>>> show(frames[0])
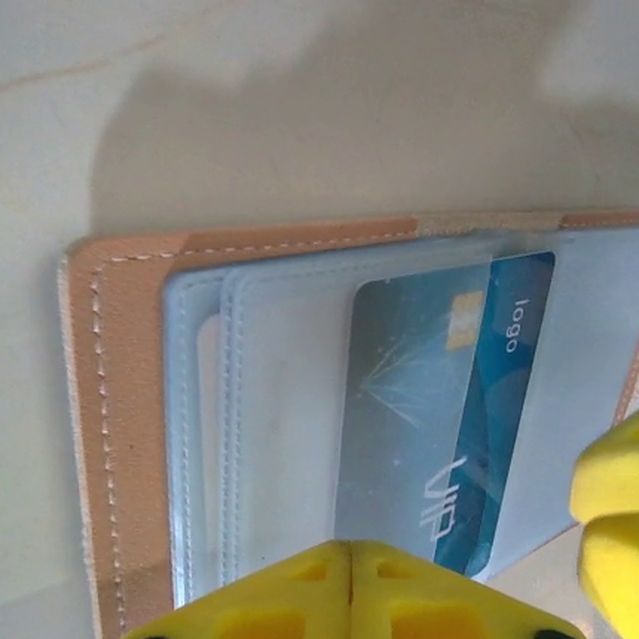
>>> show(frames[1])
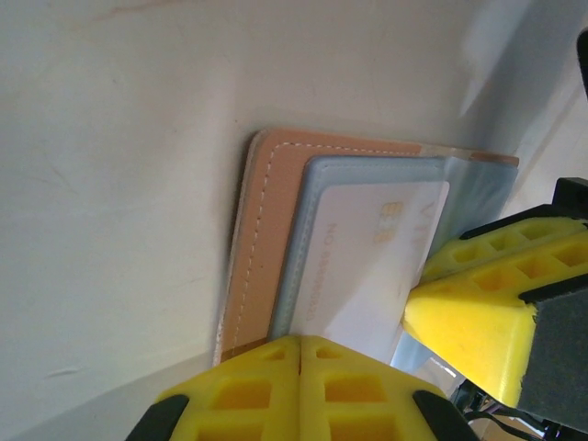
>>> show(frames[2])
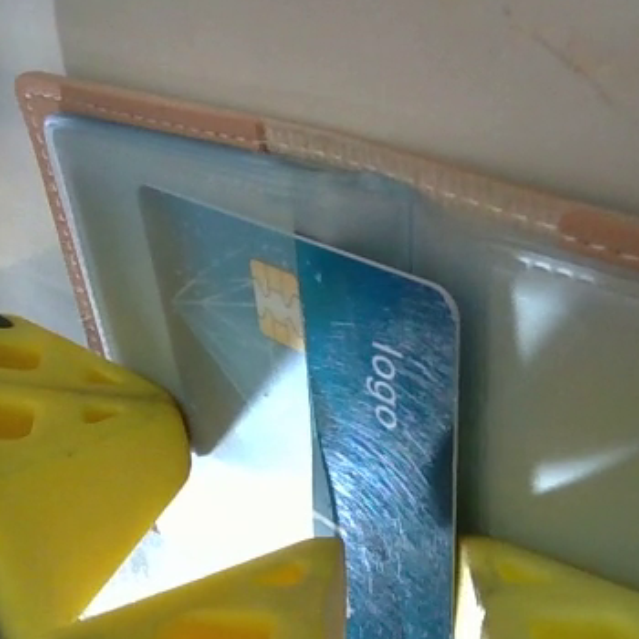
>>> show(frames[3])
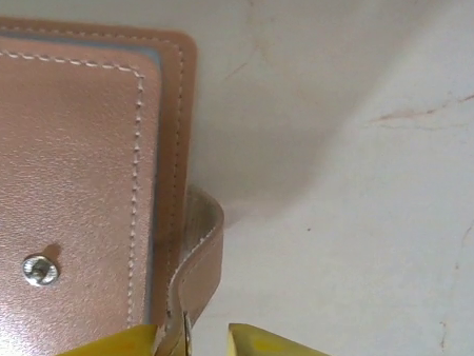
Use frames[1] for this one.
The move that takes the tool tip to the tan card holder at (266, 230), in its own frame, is 7 millimetres to the left, 38 millimetres up and 4 millimetres back.
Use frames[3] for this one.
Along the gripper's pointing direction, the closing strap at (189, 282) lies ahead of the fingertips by 15 millimetres.
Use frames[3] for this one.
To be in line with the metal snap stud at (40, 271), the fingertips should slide 41 millimetres to the left.
